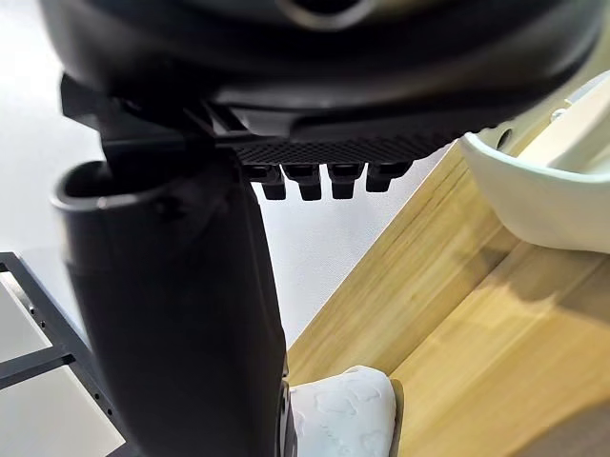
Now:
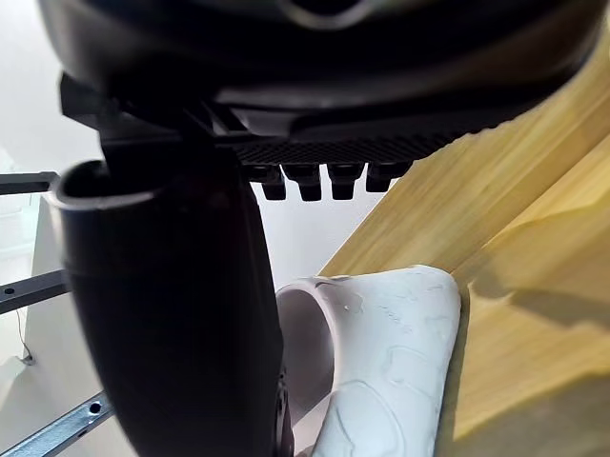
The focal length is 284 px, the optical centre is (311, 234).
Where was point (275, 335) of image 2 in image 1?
on the gripper
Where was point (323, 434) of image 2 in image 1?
out of view
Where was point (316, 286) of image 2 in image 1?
hidden
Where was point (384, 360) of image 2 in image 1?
out of view
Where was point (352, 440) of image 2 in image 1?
out of view
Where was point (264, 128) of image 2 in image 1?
on the gripper
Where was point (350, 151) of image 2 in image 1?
on the gripper
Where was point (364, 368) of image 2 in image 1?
out of view
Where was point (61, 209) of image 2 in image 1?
on the gripper
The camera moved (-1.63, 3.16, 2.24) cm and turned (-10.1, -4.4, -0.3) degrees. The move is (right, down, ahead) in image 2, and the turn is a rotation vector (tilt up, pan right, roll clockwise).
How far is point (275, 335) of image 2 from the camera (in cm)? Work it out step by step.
Match in image 1: it moves with the camera, so can't triangulate
Estimated depth ≈ 6.8 cm
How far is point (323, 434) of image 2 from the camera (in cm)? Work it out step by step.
Match in image 1: out of view, so can't triangulate
Estimated depth ≈ 8.7 cm
